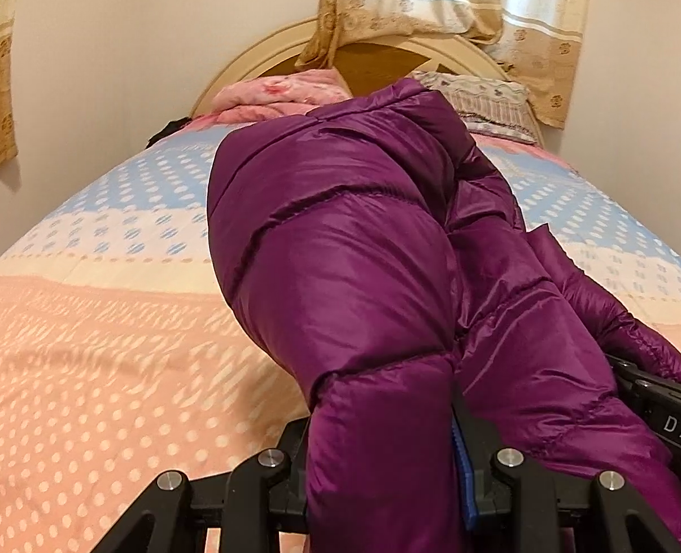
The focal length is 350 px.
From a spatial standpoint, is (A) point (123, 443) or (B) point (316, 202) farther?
(A) point (123, 443)

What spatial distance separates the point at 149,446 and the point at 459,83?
1775mm

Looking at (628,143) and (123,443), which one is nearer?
(123,443)

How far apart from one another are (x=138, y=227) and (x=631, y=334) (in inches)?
25.11

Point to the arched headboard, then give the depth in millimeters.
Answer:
(271,59), 1553 millimeters

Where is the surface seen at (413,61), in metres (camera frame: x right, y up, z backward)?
(0.333, 1.105, -1.499)

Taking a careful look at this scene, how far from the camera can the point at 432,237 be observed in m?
0.118

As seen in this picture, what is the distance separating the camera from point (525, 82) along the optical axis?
4.894 feet

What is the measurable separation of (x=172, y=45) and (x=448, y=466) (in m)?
2.295

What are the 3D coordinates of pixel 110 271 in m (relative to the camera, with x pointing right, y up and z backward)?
(-0.328, 0.013, -0.413)

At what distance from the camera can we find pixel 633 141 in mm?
1425

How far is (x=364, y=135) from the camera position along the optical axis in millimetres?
137

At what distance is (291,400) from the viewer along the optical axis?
0.874 feet

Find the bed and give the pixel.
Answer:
(74, 352)

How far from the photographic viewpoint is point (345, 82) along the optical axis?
5.251ft

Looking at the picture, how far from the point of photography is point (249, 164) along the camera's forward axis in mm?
142

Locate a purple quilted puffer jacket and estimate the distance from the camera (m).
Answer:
(350, 262), 0.100 m

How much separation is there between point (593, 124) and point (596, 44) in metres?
0.529

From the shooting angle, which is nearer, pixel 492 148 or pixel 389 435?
pixel 389 435

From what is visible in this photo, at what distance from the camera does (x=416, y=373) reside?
0.089 metres
